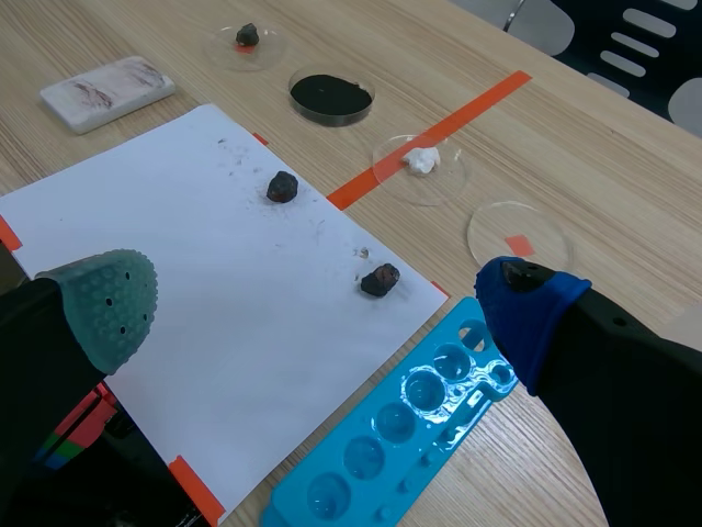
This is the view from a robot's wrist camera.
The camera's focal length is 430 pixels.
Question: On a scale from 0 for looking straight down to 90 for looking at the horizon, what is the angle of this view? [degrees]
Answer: 33 degrees

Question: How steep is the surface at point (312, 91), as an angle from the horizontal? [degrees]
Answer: 2 degrees

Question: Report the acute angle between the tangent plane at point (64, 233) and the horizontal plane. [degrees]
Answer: 0 degrees

